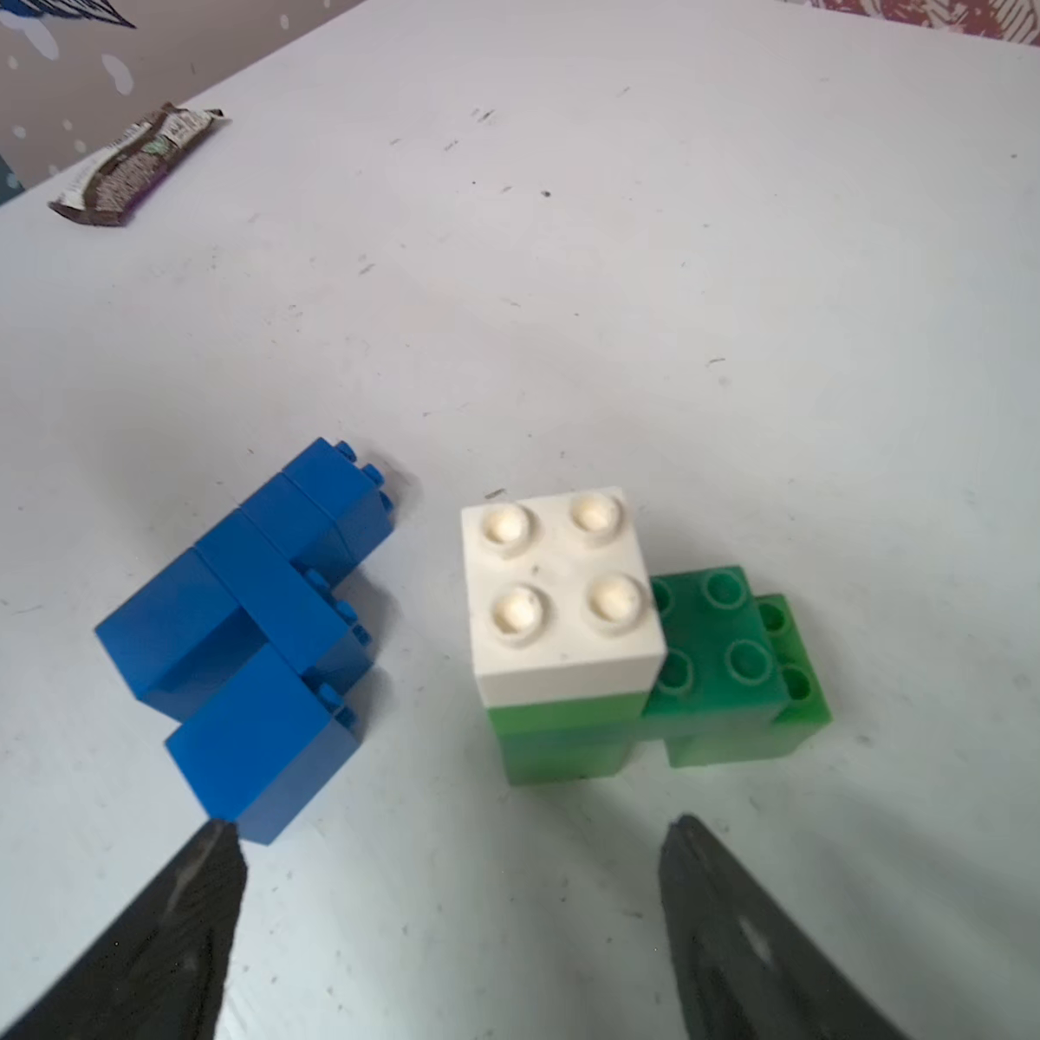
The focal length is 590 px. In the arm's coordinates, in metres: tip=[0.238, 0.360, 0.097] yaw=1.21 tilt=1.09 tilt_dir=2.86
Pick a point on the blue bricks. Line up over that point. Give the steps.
Blue bricks: at (253, 630)
Going straight down, the gripper lands at: (499, 895)
Gap right in the image ≈ -0.076 m
Gap up in the image ≈ 0.068 m
Image right, in the arm's axes = (cos(yaw), sin(yaw)) = (cos(1.21), sin(1.21)) = (0.353, 0.936)
Image up, in the arm's axes = (-sin(yaw), cos(yaw)) = (-0.936, 0.353)
Move = gap right × image right + gap up × image up = -0.076 × (0.353, 0.936) + 0.068 × (-0.936, 0.353) = (-0.090, -0.047) m
Target = tip + move = (0.238, 0.360) + (-0.090, -0.047) = (0.148, 0.313) m
Distance to move = √((-0.090)² + (-0.047)²) = 0.102 m
Lined up to begin with (within 0.02 m)? 0.102 ≥ 0.02, so no
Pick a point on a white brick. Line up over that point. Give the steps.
White brick: at (561, 595)
Going straight down, the gripper lands at: (499, 895)
Gap right in the image ≈ 0.020 m
Gap up in the image ≈ 0.034 m
Image right, in the arm's axes = (cos(yaw), sin(yaw)) = (cos(1.21), sin(1.21)) = (0.353, 0.936)
Image up, in the arm's axes = (-sin(yaw), cos(yaw)) = (-0.936, 0.353)
Move = gap right × image right + gap up × image up = 0.020 × (0.353, 0.936) + 0.034 × (-0.936, 0.353) = (-0.025, 0.031) m
Target = tip + move = (0.238, 0.360) + (-0.025, 0.031) = (0.213, 0.391) m
Distance to move = √((-0.025)² + 0.031²) = 0.040 m
Lined up to begin with (within 0.02 m)? 0.040 ≥ 0.02, so no
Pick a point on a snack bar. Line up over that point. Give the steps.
Snack bar: at (135, 171)
Going straight down, the gripper lands at: (499, 895)
Gap right in the image ≈ -0.222 m
Gap up in the image ≈ 0.380 m
Image right, in the arm's axes = (cos(yaw), sin(yaw)) = (cos(1.21), sin(1.21)) = (0.353, 0.936)
Image up, in the arm's axes = (-sin(yaw), cos(yaw)) = (-0.936, 0.353)
Move = gap right × image right + gap up × image up = -0.222 × (0.353, 0.936) + 0.380 × (-0.936, 0.353) = (-0.434, -0.074) m
Target = tip + move = (0.238, 0.360) + (-0.434, -0.074) = (-0.196, 0.286) m
Distance to move = √((-0.434)² + (-0.074)²) = 0.440 m
Lined up to begin with (within 0.02 m)? 0.440 ≥ 0.02, so no
